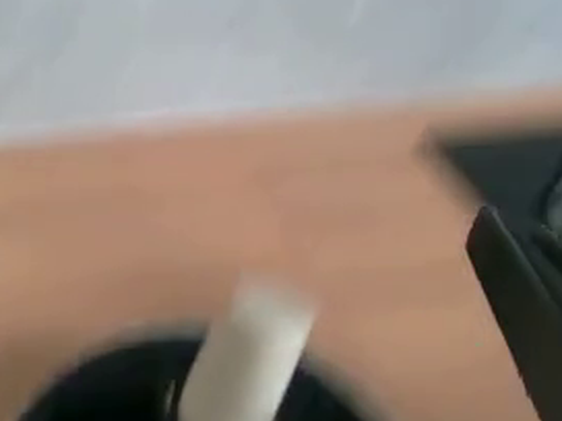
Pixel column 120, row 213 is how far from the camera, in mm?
567
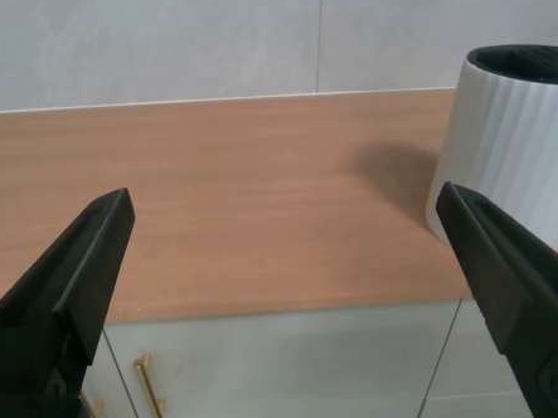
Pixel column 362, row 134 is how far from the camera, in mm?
710
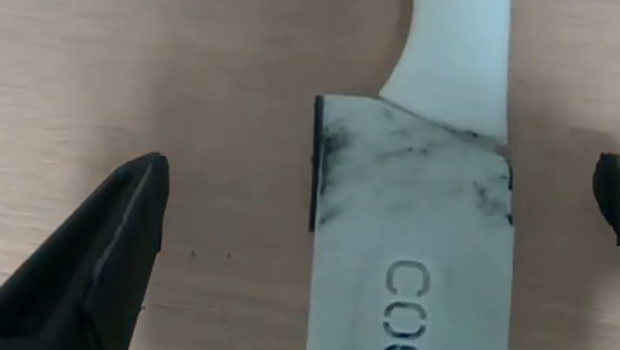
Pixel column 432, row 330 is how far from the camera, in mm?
115
